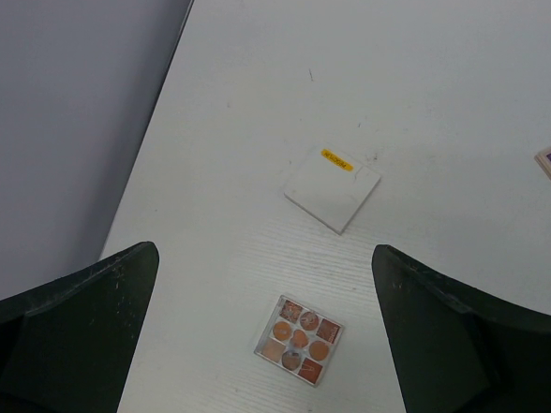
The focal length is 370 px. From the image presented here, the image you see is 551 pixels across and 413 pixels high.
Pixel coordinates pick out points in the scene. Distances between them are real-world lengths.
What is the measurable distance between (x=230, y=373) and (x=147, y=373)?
92mm

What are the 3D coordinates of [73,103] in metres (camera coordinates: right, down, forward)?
(-0.222, -0.113, 0.401)

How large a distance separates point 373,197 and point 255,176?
0.135 m

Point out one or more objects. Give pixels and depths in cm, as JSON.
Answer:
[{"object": "orange palette", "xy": [299, 339], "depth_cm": 36.4}]

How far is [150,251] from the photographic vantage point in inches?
5.67

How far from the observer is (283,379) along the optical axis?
35.9 cm

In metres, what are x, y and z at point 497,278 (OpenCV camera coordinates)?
(0.214, 0.070, 0.349)

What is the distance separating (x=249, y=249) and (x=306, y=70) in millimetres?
231

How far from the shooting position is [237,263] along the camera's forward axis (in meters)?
0.401

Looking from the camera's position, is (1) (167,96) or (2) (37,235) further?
(1) (167,96)

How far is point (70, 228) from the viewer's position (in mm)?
435

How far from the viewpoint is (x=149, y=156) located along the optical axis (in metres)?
0.461

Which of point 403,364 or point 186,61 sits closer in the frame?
point 403,364

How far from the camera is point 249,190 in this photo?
0.422 m

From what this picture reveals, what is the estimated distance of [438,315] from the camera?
0.294ft

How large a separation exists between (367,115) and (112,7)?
32.3cm

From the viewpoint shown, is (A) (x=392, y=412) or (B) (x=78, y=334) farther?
(A) (x=392, y=412)

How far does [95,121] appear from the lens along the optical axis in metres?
0.437
